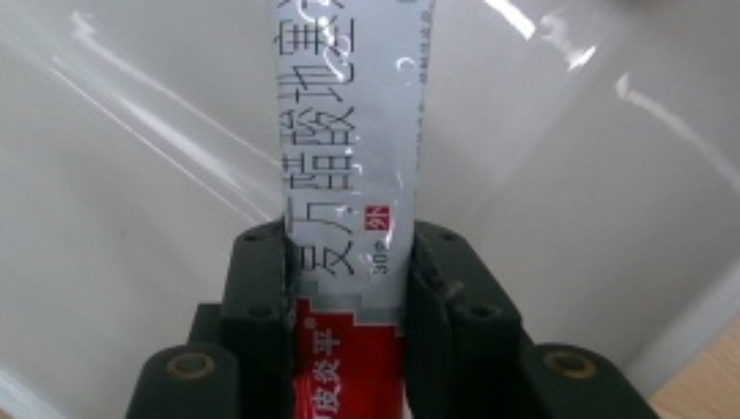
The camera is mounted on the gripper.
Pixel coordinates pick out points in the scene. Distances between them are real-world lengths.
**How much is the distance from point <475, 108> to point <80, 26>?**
approx. 0.140 metres

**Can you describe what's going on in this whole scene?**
A black gripper is holding a silvery-white and red tube with Chinese writing on it. Behind it is a pale, shiny surface with bright streaks of reflected light, and a bit of light brown surface shows in the lower right corner.

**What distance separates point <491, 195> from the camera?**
approx. 0.207 metres

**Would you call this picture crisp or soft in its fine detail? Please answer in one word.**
Soft

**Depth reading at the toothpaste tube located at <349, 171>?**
approx. 0.088 metres

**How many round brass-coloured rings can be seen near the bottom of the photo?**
There are two brass-coloured rings.

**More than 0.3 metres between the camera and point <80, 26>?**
no

